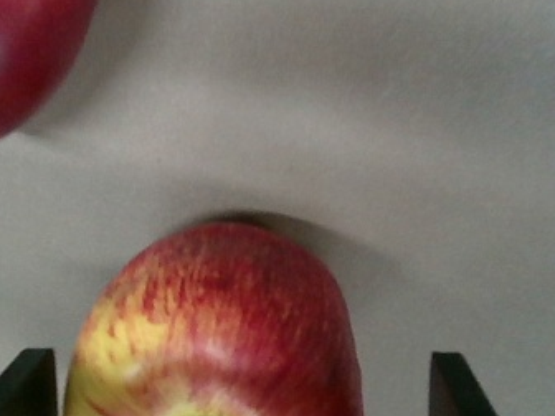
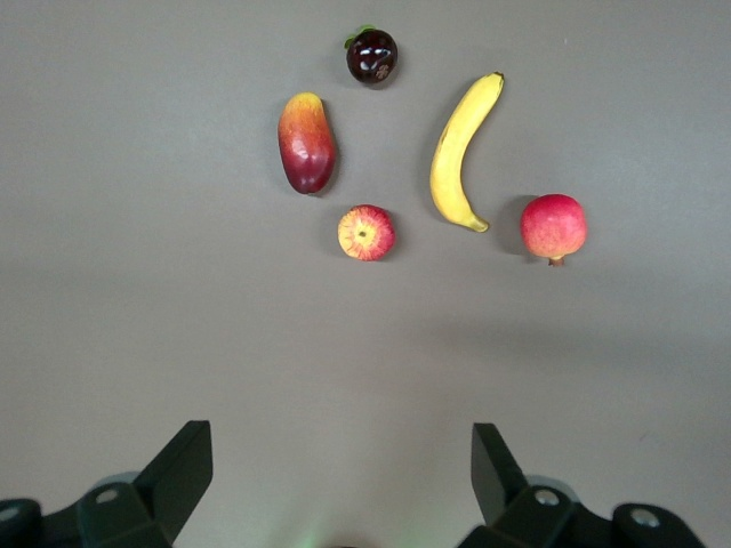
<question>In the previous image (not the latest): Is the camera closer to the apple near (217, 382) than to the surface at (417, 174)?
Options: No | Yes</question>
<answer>Yes</answer>
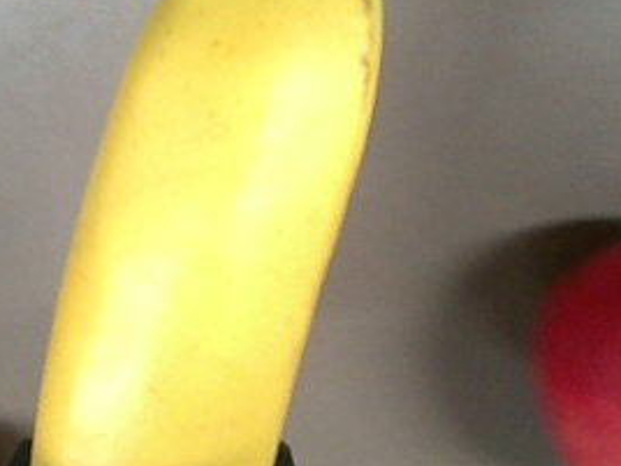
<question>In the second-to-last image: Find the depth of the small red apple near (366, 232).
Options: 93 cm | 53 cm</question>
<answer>53 cm</answer>
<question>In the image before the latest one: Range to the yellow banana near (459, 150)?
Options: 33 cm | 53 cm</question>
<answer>53 cm</answer>
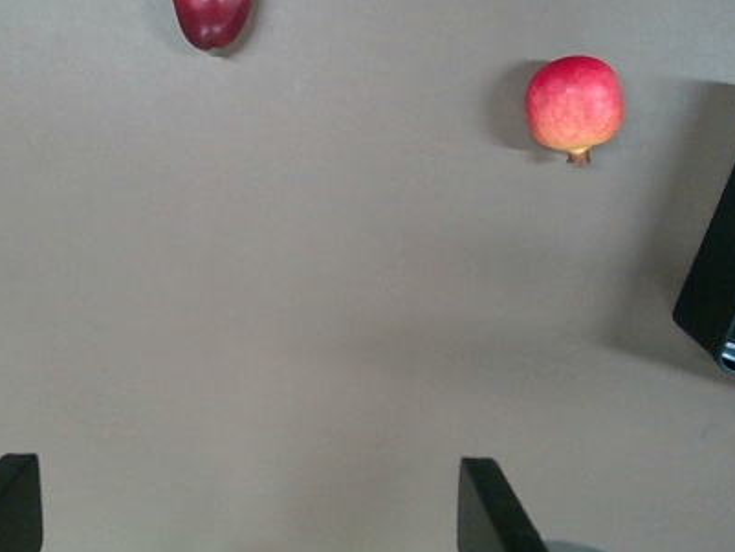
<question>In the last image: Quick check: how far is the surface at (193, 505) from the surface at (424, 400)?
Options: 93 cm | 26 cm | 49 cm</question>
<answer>26 cm</answer>
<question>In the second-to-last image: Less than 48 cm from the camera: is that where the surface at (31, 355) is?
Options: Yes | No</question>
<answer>Yes</answer>
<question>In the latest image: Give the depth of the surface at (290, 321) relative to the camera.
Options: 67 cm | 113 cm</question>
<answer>67 cm</answer>
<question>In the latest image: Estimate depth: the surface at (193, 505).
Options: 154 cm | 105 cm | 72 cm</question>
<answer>72 cm</answer>
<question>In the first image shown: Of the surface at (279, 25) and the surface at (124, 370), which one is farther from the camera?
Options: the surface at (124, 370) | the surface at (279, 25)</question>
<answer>the surface at (279, 25)</answer>
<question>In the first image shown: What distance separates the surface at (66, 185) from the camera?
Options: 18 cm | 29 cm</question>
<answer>18 cm</answer>
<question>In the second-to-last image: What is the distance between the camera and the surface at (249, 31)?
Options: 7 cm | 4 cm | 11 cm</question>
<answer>11 cm</answer>
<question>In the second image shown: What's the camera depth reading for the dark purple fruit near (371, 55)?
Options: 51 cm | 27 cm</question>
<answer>51 cm</answer>
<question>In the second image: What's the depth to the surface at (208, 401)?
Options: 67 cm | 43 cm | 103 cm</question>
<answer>67 cm</answer>
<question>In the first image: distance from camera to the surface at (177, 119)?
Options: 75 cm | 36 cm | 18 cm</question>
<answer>18 cm</answer>
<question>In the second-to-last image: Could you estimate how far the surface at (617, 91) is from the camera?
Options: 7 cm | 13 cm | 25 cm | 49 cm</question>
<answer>25 cm</answer>
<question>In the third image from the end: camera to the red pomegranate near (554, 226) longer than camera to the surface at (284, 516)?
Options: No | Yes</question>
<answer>No</answer>
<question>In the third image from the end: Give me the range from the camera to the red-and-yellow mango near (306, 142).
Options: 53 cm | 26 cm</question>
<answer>53 cm</answer>
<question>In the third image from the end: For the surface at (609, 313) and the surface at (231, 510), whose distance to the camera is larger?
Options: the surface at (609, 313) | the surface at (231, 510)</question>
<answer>the surface at (231, 510)</answer>
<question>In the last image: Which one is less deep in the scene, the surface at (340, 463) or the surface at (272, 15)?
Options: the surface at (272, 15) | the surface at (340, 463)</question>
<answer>the surface at (272, 15)</answer>
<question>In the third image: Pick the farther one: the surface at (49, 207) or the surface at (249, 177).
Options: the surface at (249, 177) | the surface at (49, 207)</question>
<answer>the surface at (49, 207)</answer>
